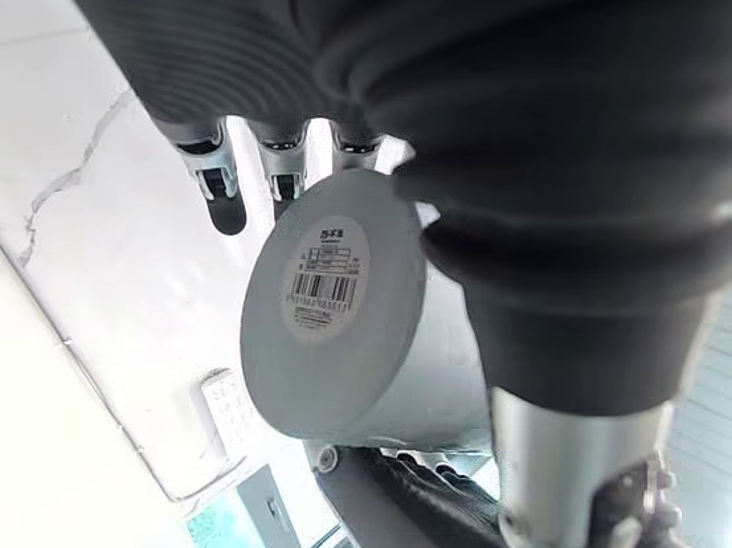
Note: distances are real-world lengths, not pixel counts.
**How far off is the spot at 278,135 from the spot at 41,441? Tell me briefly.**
About 61.2 cm apart.

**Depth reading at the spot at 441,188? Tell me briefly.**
Roughly 6.2 cm.

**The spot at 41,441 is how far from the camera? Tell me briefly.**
The depth is 51.3 cm.

